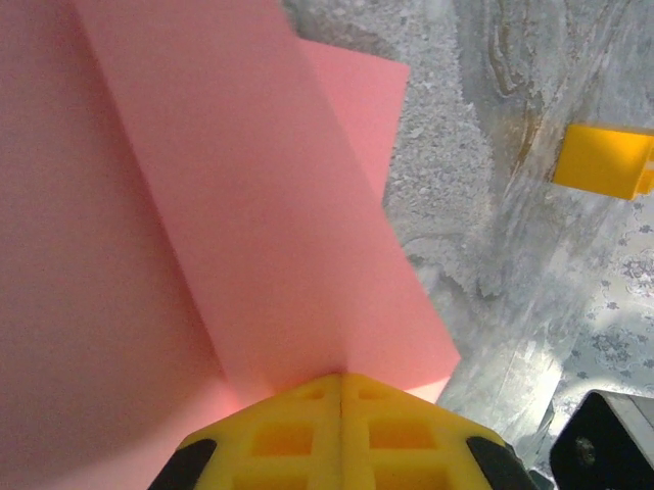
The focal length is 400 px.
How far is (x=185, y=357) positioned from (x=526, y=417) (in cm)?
47.2

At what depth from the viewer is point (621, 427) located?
0.122 metres

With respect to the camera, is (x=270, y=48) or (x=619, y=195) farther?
(x=619, y=195)

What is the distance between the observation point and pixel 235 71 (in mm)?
63

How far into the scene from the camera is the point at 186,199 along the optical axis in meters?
0.065

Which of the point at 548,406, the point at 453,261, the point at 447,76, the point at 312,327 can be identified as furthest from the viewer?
the point at 548,406

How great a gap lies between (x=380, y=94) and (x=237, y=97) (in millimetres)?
44

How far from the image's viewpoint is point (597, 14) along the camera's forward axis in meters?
0.185

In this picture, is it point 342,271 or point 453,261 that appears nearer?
point 342,271

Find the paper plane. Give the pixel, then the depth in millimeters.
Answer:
[257, 205], 71 millimeters

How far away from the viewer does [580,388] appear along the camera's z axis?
0.603 metres

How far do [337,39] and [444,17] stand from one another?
41mm

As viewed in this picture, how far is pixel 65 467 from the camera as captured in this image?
73 millimetres

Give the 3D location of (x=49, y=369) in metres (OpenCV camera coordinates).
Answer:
(-0.046, 0.020, 0.065)

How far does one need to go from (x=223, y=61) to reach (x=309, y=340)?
56mm

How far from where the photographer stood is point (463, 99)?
0.422 ft

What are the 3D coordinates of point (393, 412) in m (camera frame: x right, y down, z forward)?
(0.011, 0.030, 0.072)

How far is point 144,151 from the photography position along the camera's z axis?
0.197 ft
